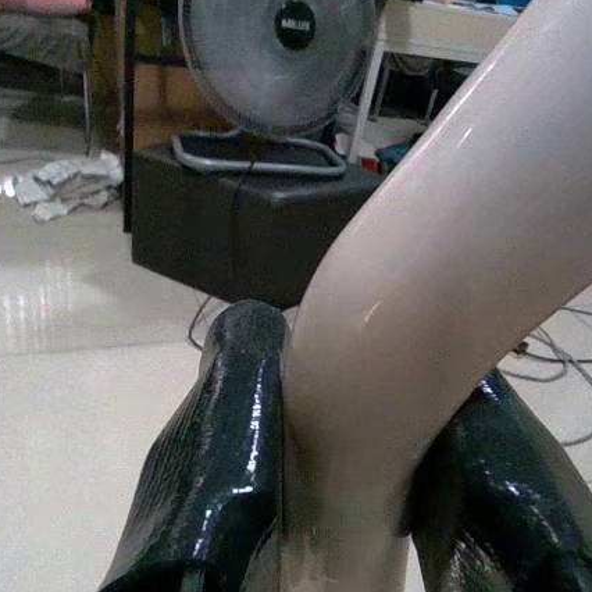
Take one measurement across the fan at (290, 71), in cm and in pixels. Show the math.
Real size ≈ 36.7 cm
Opposite edges: (189, 68), (361, 74)
Size in the image = sqrt((361 - 189)^2 + (74 - 68)^2) = 172 px
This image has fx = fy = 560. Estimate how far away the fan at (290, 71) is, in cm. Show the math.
Distance = focal length * real size / size in the image = 560 * 36.7 / 172 = 119.5 cm
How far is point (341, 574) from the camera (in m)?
0.080
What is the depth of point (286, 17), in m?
1.082
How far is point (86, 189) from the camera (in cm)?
152.1
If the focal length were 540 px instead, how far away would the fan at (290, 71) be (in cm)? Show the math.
Distance = focal length * real size / size in the image = 540 * 36.7 / 172 = 115.2 cm
